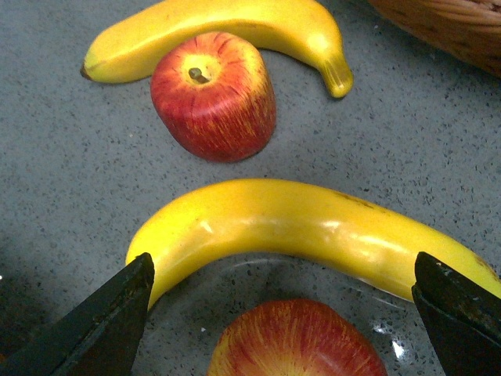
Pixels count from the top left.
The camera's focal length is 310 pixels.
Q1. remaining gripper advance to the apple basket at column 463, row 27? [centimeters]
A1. 10.5

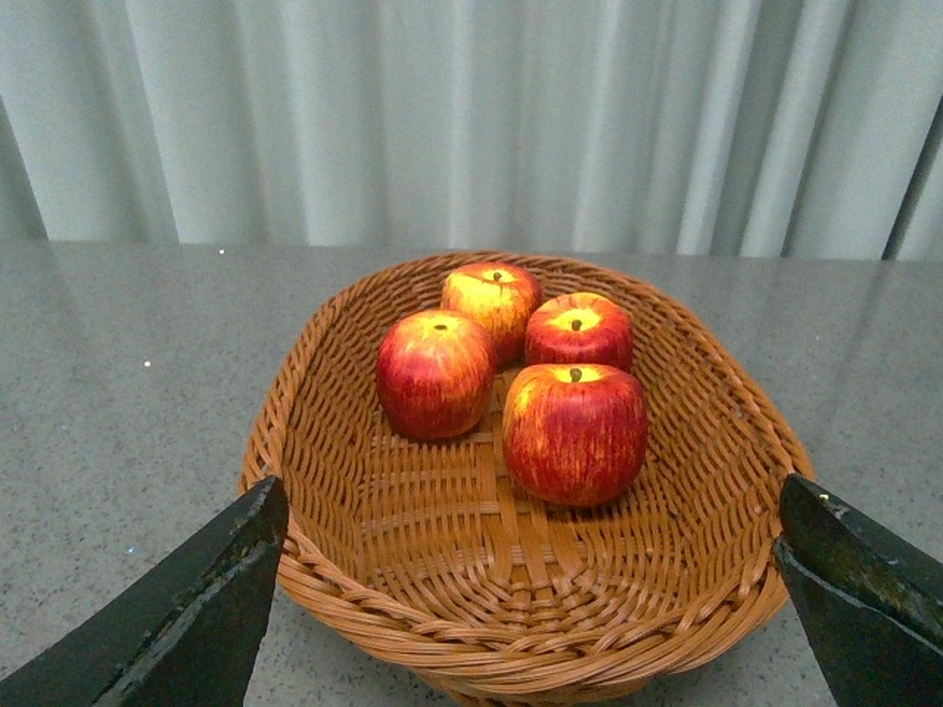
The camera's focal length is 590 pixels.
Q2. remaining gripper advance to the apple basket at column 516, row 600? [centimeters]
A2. 8.7

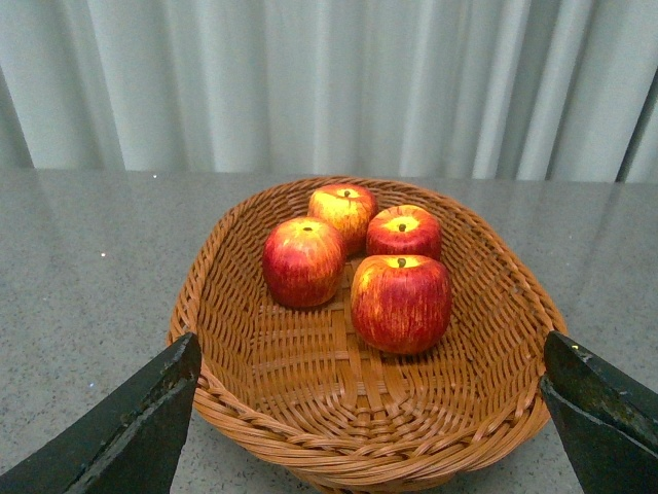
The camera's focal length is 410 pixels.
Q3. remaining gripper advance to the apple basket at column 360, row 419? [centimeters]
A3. 8.7

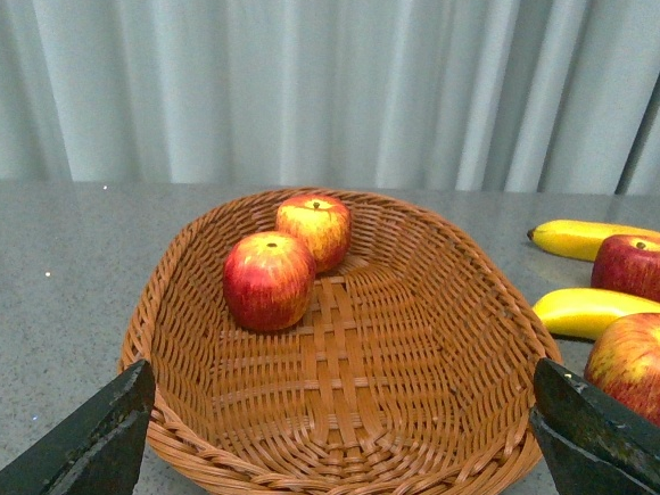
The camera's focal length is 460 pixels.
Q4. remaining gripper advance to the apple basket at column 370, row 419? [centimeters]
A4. 11.2

